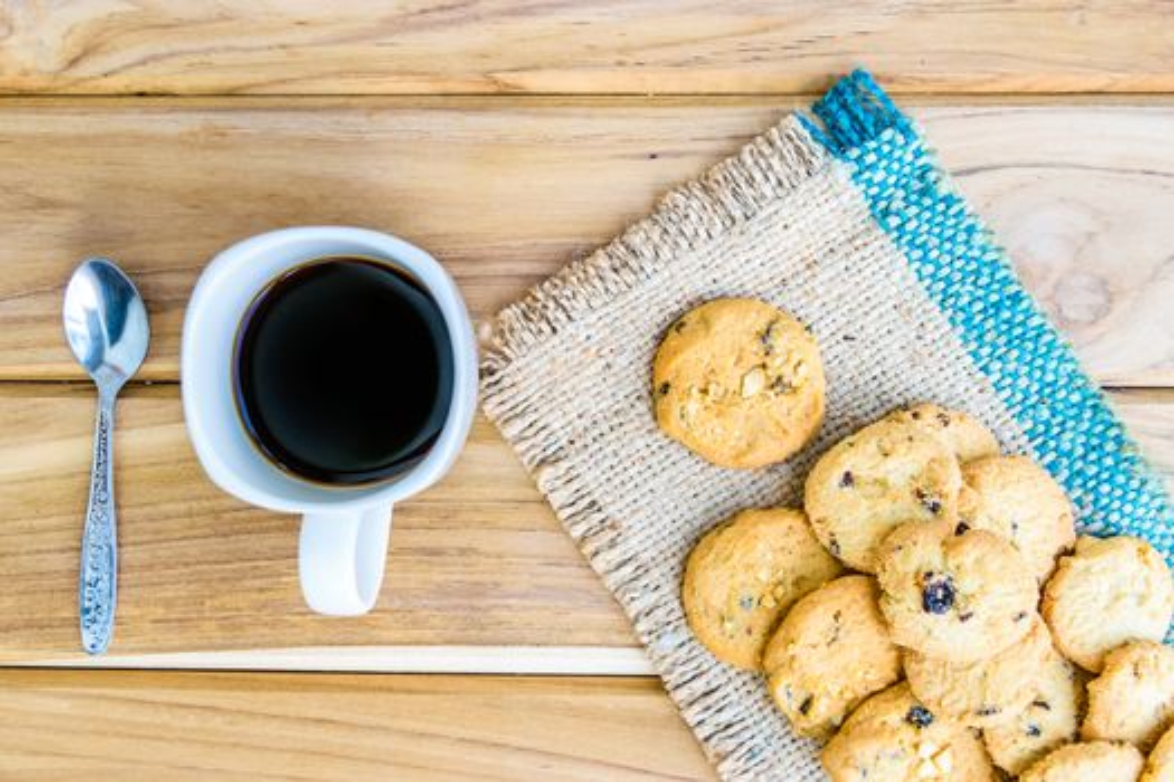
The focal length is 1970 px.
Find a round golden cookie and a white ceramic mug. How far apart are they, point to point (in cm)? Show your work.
Round golden cookie: at (739, 383), depth ~ 65.0 cm
White ceramic mug: at (267, 485), depth ~ 60.4 cm
Gap in the image plane ~ 15.2 cm
Depth gap = 65.0 - 60.4 = 4.6 cm
Total distance = sqrt(gap in the image plane**2 + depth gap**2) = sqrt(15.2**2 + 4.6**2) = 15.9 cm
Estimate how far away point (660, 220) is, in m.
0.67
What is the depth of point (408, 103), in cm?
68.3
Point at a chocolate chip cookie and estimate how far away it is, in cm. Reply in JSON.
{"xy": [879, 488], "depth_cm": 63.9}
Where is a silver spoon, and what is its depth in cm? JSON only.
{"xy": [108, 365], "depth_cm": 67.7}
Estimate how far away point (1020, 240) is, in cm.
67.4
